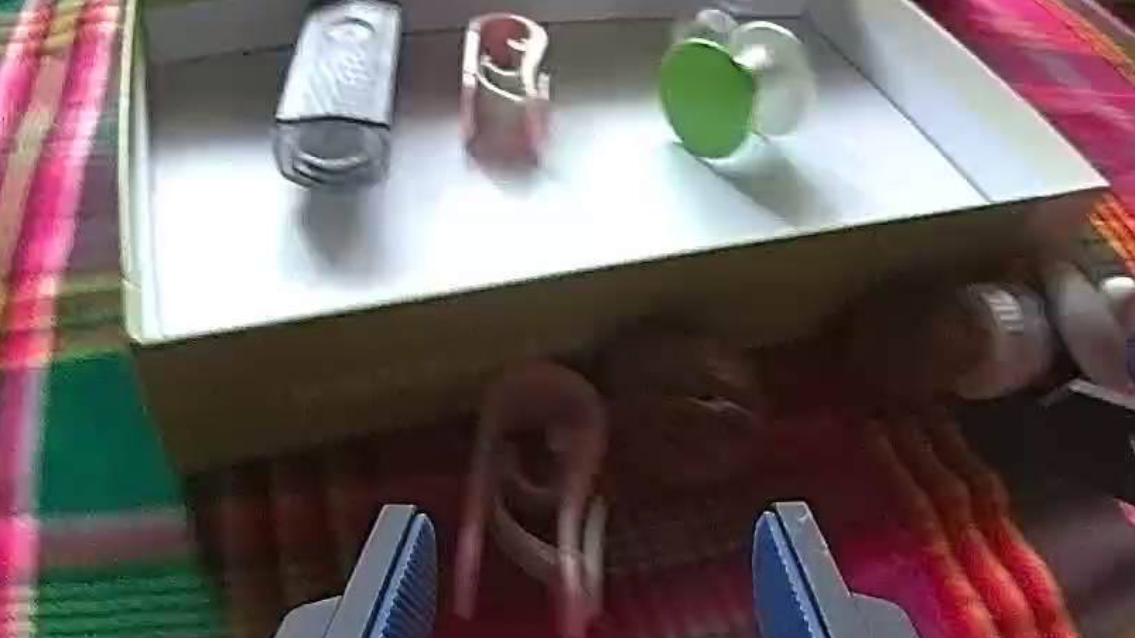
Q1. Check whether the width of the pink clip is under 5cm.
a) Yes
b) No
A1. a) Yes

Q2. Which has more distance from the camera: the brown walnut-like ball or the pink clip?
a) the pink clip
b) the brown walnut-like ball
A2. a) the pink clip

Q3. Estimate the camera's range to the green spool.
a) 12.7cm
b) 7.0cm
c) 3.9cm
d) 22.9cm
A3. d) 22.9cm

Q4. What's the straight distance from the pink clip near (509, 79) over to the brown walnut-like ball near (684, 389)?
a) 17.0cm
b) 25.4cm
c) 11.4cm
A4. c) 11.4cm

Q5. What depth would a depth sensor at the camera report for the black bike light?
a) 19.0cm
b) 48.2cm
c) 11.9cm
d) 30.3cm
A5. a) 19.0cm

